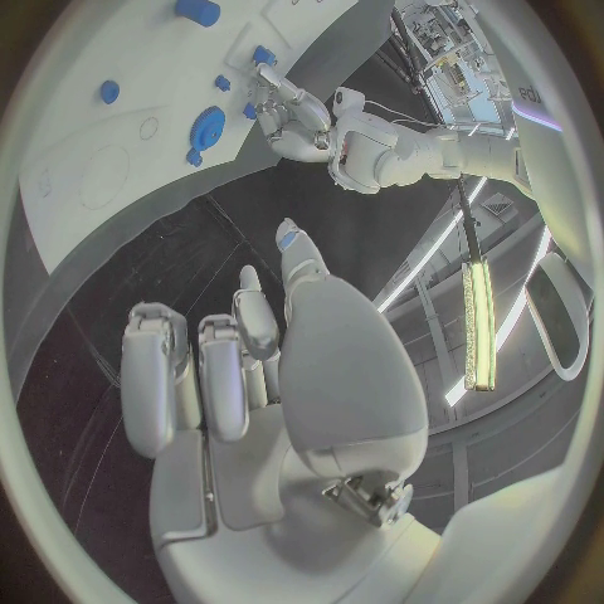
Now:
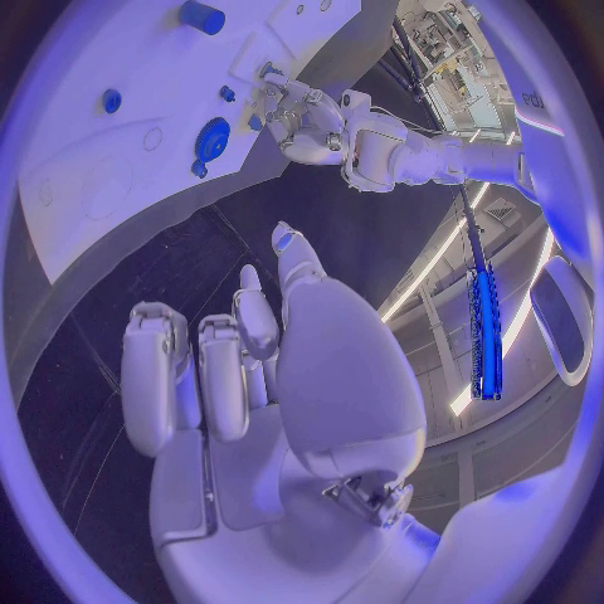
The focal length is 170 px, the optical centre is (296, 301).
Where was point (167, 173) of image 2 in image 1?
[163, 161]
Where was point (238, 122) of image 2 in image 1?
[233, 111]
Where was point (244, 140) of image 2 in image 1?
[239, 129]
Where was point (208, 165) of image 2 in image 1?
[203, 153]
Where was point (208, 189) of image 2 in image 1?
[203, 178]
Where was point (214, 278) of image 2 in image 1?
[210, 268]
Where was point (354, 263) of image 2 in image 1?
[350, 253]
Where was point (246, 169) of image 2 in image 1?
[241, 158]
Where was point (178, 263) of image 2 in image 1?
[173, 254]
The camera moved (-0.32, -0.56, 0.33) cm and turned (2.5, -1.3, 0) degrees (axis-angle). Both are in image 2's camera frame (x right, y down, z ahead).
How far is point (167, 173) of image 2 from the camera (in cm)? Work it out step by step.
In image 1: (163, 161)
Lens distortion: too large to triangulate
Estimated depth: about 16.5 cm
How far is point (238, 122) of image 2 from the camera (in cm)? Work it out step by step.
In image 1: (233, 111)
Lens distortion: too large to triangulate
Estimated depth: about 21.5 cm
